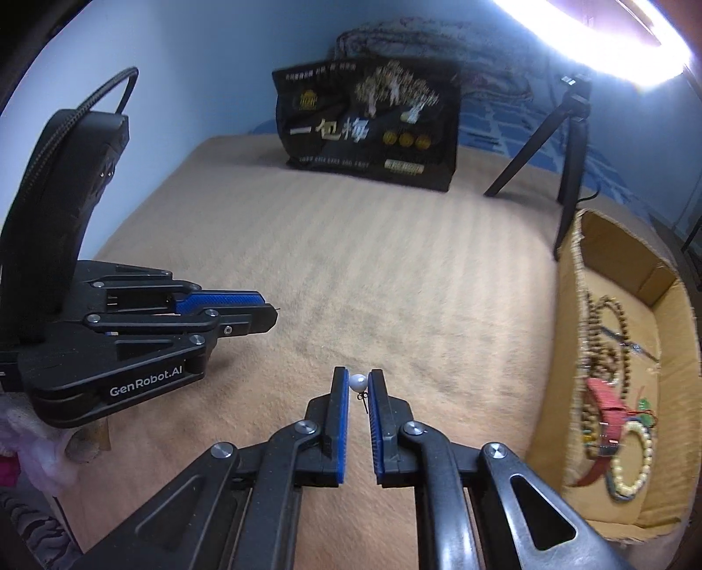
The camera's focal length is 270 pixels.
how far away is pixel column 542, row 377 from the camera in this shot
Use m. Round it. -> 0.16
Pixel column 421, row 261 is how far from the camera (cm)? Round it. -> 23
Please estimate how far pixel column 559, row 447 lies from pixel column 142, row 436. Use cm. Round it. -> 29
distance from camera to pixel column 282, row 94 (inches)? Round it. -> 10
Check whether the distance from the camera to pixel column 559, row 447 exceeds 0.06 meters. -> yes
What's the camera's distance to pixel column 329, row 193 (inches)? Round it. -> 12
